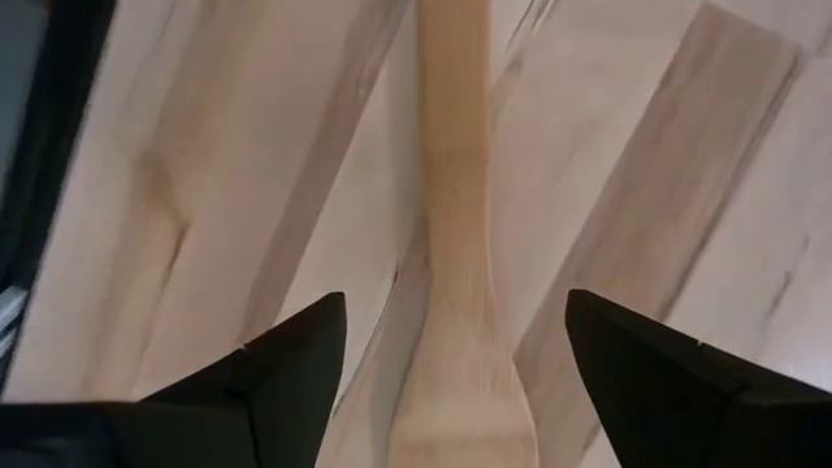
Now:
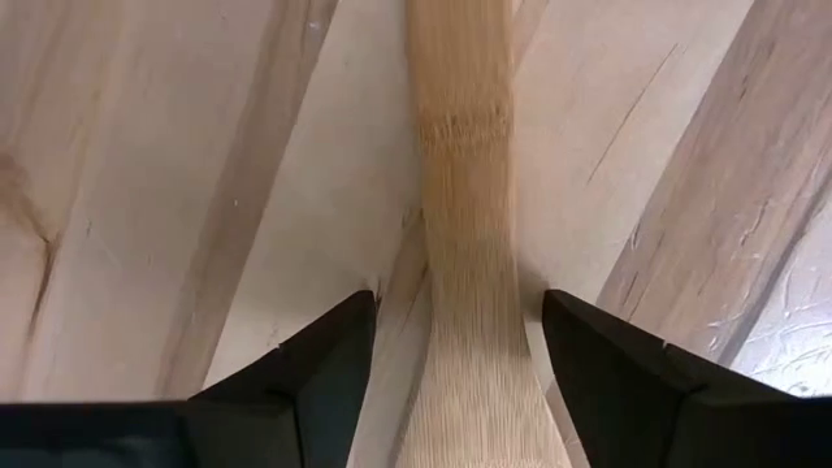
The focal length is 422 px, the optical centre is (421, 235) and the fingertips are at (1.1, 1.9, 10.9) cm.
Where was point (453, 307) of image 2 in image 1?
[444, 284]
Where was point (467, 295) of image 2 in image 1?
[455, 276]
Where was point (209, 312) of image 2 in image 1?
[282, 272]
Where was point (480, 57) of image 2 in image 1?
[466, 112]
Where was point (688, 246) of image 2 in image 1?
[621, 244]
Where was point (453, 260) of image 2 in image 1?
[446, 251]
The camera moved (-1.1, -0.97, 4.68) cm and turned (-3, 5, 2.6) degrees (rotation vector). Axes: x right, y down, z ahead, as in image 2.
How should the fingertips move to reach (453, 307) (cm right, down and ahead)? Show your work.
Match in image 1: (444, 284)
Lens distortion: small
Corrected for the turn = (444, 284) rotated by (3, -5, -2.6) degrees = (409, 261)
Parallax in y = 261 - 307 = -46 px
Pixels from centre = 261 - 235 = 26 px
Depth = (focal length · move down - pixels from centre · move ahead) / parallax = (422 · (-0.97) - 26 · 4.68) / (-46) = (-409.34 - 121.68) / (-46) = -531.02 / (-46) = 11.5 cm
Right of the camera = (x - centre x) · depth / focal length = (453 - 421) · 11.5 / 422 = 0.9 cm
Down from the camera = (y - centre y) · depth / focal length = (307 - 235) · 11.5 / 422 = 2.0 cm
From the fingertips = (right, down, depth) - fingertips = (0.9, 2.0, 11.5) - (1.1, 1.9, 10.9) = (-0.2, 0.1, 0.6) cm
Would the fingertips close on that exact spot? maybe
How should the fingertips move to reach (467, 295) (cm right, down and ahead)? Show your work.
Match in image 1: (455, 276)
Lens distortion: small
Corrected for the turn = (455, 276) rotated by (3, -5, -2.6) degrees = (419, 253)
Parallax in x = 419 - 467 = -48 px
Pixels from centre = 419 - 421 = -2 px
Depth = (focal length · move right - pixels from centre · move ahead) / parallax = (422 · (-1.1) - (-2) · 4.68) / (-48) = (-464.2 - (-9.36)) / (-48) = -454.84 / (-48) = 9.5 cm
Right of the camera = (x - centre x) · depth / focal length = (467 - 421) · 9.5 / 422 = 1.0 cm
Down from the camera = (y - centre y) · depth / focal length = (295 - 235) · 9.5 / 422 = 1.4 cm
From the fingertips = (right, down, depth) - fingertips = (1.0, 1.4, 9.5) - (1.1, 1.9, 10.9) = (-0.1, -0.5, -1.4) cm
Would the fingertips close on that exact spot? yes
